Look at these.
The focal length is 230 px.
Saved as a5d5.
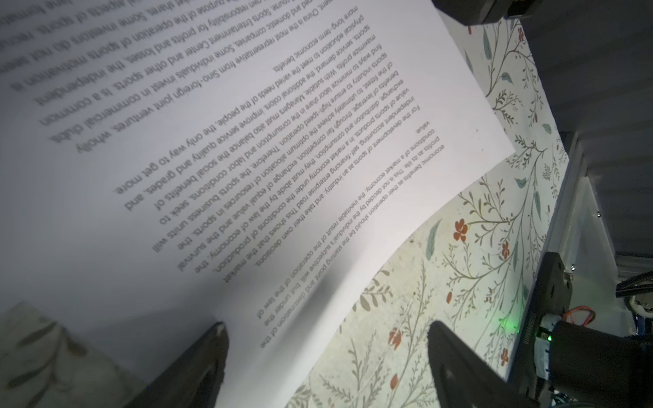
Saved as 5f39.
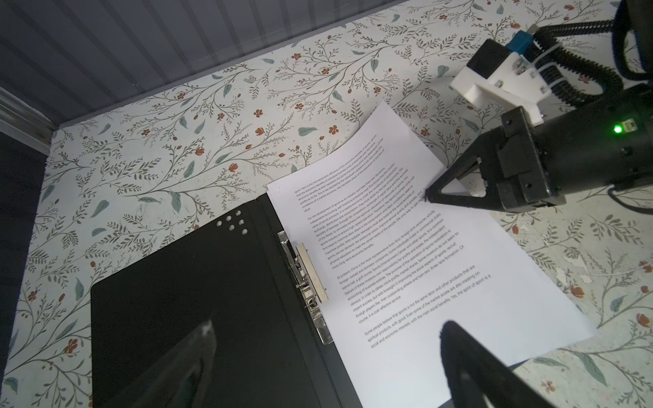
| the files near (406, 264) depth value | 27.9 cm. |
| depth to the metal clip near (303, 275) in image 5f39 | 28.5 cm. |
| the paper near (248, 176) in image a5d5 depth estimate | 10.6 cm. |
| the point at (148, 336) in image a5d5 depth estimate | 8.5 cm. |
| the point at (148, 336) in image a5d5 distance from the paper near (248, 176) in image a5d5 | 6.8 cm. |
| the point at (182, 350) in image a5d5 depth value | 9.0 cm. |
